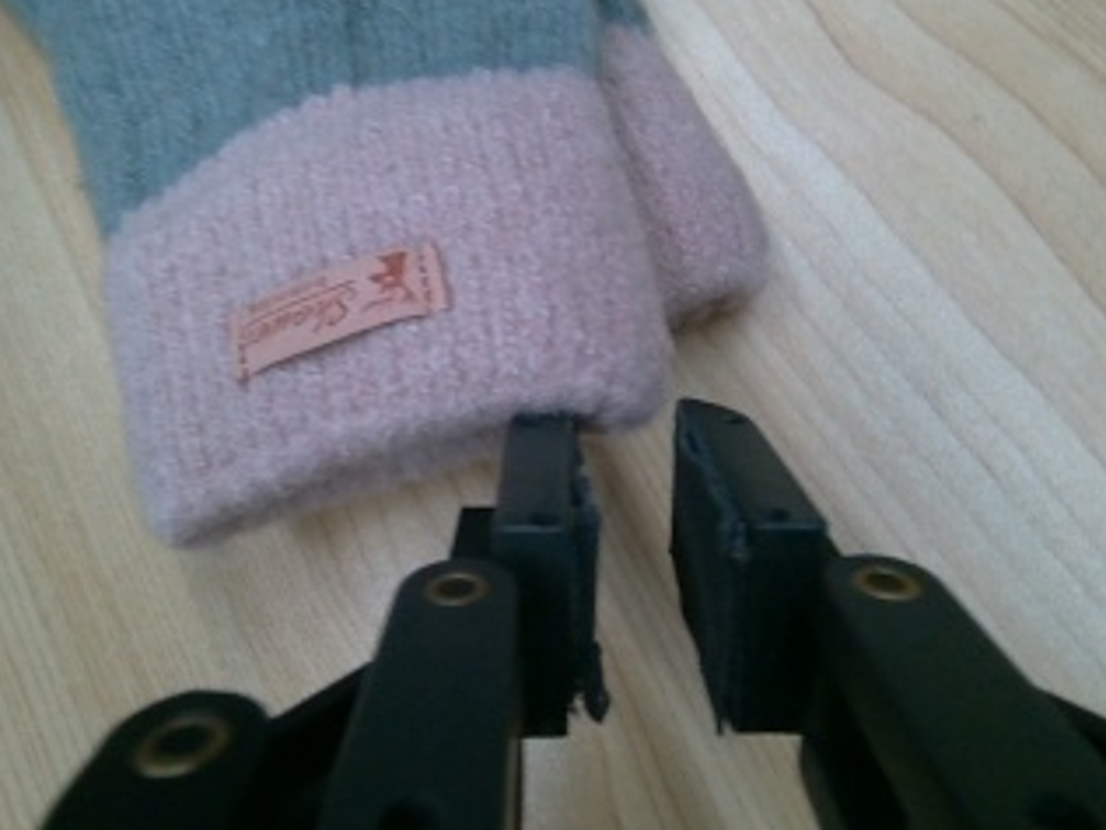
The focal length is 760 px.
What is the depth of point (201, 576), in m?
0.133
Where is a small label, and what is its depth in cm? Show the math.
Location: (372, 292)
Edge pixels: (235, 342), (439, 270)
Size in pixels = √((439 - 235)² + (342 - 270)²) = 216 px
True size ≈ 3.3 cm
Depth = focal length × true size / size in pixels = 760 × 3.3 / 216 = 11.6 cm
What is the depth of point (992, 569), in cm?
11.9
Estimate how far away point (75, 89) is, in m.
0.138
